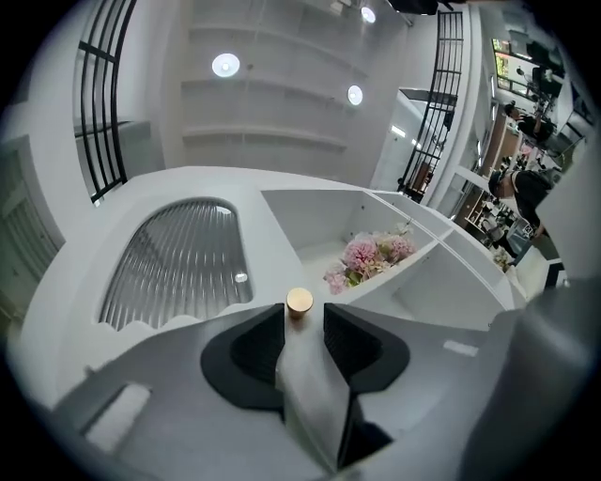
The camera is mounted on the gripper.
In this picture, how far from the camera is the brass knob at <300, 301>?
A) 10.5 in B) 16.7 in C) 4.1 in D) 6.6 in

C)

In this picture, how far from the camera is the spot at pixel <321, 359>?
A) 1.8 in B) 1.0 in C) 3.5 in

C)

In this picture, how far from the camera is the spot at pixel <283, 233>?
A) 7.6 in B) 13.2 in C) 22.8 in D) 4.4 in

A)

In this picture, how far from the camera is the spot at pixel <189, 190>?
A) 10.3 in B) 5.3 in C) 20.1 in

A)

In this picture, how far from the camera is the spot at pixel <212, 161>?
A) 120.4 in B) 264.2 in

A)

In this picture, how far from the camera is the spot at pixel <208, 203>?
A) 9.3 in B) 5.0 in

A)

